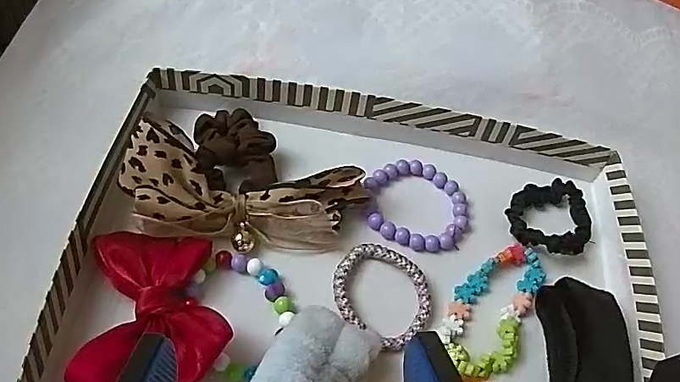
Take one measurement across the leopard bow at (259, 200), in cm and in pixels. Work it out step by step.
True size ≈ 12.9 cm
Edge pixels: (121, 167), (341, 221)
Size in the image = √((341 − 121)² + (221 − 167)²) = 227 px
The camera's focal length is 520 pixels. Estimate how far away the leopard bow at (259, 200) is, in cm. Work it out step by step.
Depth = focal length × true size / size in the image = 520 × 12.9 / 227 = 29.6 cm
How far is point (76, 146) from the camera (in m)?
0.332
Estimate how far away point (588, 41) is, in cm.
37.4
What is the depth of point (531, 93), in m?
0.363
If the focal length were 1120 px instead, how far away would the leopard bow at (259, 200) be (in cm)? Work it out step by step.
Depth = focal length × true size / size in the image = 1120 × 12.9 / 227 = 63.6 cm
